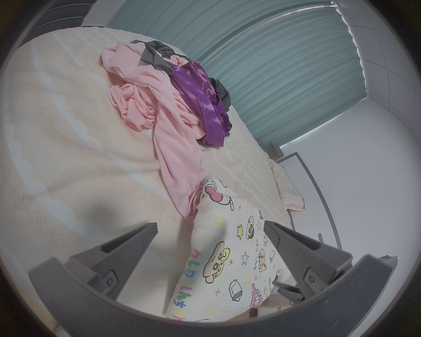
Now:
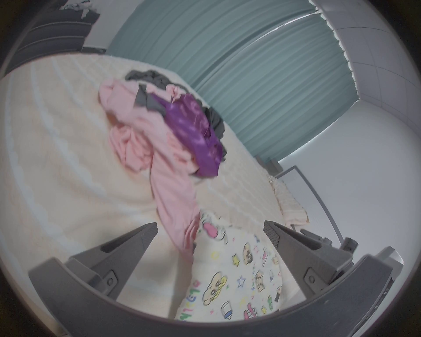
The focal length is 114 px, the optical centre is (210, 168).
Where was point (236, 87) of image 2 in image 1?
[242, 66]
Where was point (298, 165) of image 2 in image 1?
[299, 152]
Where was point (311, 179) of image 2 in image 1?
[311, 167]
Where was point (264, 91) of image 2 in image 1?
[271, 73]
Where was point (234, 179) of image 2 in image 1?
[238, 155]
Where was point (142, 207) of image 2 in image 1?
[143, 167]
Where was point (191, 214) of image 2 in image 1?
[197, 180]
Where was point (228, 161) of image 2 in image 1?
[232, 137]
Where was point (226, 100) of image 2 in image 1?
[231, 79]
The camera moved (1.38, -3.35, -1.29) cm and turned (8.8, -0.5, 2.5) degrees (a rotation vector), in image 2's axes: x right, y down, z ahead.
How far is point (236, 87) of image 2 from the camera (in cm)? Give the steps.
In image 1: (242, 66)
Lens distortion: too large to triangulate
Estimated depth ~ 121.5 cm
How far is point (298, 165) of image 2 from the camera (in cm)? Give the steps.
In image 1: (299, 152)
Lens distortion: too large to triangulate
Estimated depth ~ 148.0 cm
